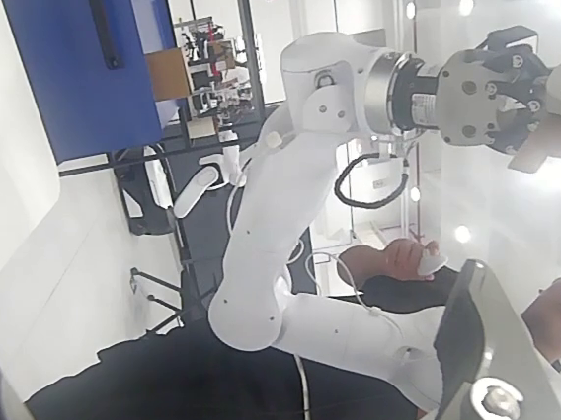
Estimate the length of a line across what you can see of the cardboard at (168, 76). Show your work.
Physical size ≈ 8.7 cm
Edge pixels: (163, 50), (174, 99)
Apparent size = √((174 - 163)² + (99 - 50)²) = 50 px
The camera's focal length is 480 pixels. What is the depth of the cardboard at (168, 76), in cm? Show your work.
Depth = focal length · physical size / apparent size = 480 · 8.7 / 50 = 83.5 cm
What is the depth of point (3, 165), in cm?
55.3
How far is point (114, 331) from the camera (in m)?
2.875
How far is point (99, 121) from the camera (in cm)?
82.0
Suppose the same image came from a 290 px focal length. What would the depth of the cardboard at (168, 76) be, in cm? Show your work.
Depth = focal length · physical size / apparent size = 290 · 8.7 / 50 = 50.5 cm
